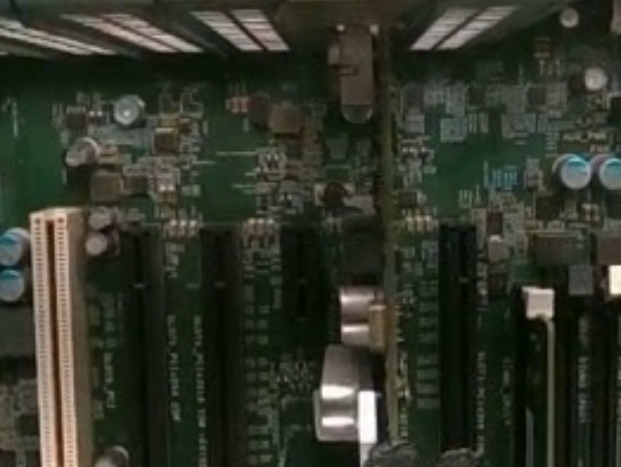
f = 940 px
### From this vantage point, how far off is the point at <472, 442>?
A. 5.5 cm B. 11.6 cm C. 24.6 cm D. 52.3 cm
C

### From this vantage point, how far off is the point at <475, 442>?
A. 11.4 cm B. 5.3 cm C. 53.1 cm D. 24.7 cm
D

### From this vantage point, how far off is the point at <342, 394>?
A. 28.5 cm B. 18.1 cm C. 11.5 cm
B

